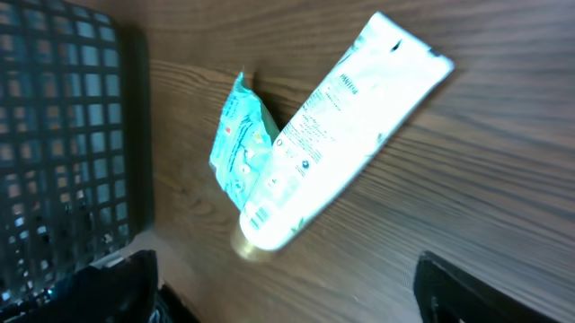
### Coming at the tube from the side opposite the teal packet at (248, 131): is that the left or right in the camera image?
right

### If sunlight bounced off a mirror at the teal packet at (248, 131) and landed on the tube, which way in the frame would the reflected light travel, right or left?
right

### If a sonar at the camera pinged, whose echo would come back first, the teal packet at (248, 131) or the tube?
the tube

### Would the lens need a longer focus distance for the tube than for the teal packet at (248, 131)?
no

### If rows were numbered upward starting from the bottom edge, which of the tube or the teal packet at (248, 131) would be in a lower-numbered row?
the teal packet

